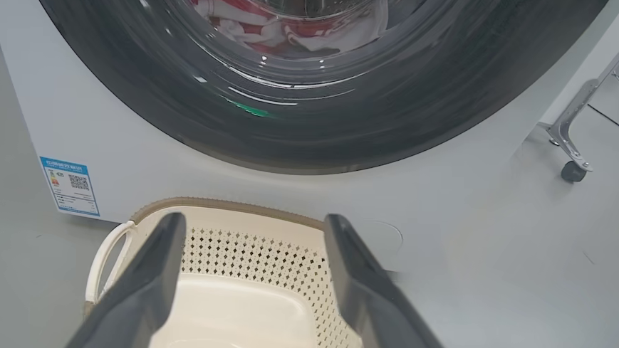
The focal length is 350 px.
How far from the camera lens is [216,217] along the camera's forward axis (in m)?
0.46

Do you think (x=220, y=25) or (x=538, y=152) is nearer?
(x=220, y=25)

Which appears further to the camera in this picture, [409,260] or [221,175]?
[409,260]

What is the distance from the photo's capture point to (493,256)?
741 mm

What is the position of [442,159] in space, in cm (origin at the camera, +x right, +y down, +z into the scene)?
(15.9, -1.7, 44.5)

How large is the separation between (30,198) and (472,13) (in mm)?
679

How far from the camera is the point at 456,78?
33.9 cm

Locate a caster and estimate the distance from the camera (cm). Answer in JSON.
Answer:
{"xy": [571, 169], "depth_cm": 105.8}

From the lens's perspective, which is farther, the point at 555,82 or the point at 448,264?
the point at 448,264

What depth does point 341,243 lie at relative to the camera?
3.60 inches

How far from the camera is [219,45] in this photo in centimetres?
36.3

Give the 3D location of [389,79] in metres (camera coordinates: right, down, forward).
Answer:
(0.078, -0.092, 0.359)

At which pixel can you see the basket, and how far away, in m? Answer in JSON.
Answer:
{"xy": [246, 315], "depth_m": 0.491}

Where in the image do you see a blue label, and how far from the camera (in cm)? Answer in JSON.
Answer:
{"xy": [70, 186], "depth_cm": 46.5}

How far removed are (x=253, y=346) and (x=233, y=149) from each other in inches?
10.86

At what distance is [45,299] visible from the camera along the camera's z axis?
16.67 inches

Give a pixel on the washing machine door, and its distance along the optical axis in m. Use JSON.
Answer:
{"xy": [147, 60], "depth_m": 0.324}

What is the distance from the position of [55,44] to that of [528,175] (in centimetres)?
112.9

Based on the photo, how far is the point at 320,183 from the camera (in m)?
0.47

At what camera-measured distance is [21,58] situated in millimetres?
347

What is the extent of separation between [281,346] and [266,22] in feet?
1.38
